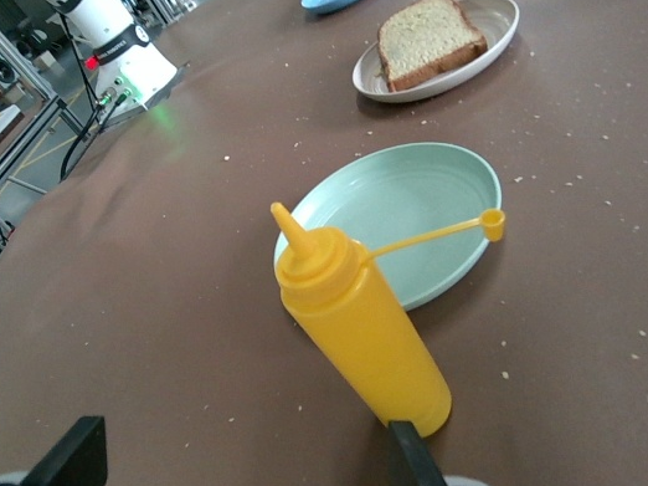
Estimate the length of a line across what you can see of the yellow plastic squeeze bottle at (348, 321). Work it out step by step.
Actual size ≈ 4.5 cm
Edges: (319, 346), (390, 287)
Size in the image = √((390 − 319)² + (346 − 287)²) = 92 px
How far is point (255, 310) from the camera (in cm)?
44.8
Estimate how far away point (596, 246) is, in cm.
31.9
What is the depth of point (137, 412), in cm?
43.4
